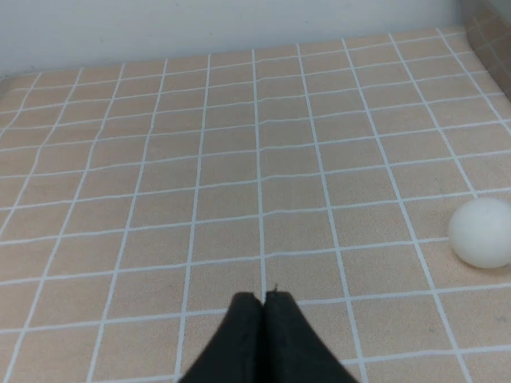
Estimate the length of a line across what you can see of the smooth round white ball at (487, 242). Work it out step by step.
Real span ≈ 3.8 cm
Opposite edges: (487, 198), (487, 268)
Span in pixels = 268 - 198 = 70 px
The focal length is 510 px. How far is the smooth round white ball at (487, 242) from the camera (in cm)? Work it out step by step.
Depth = focal length · real span / span in pixels = 510 · 3.8 / 70 = 27.7 cm
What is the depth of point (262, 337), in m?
0.096
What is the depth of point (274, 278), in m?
0.306
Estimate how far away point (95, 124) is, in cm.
46.5
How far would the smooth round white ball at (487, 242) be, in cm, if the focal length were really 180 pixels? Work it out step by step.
Depth = focal length · real span / span in pixels = 180 · 3.8 / 70 = 9.8 cm
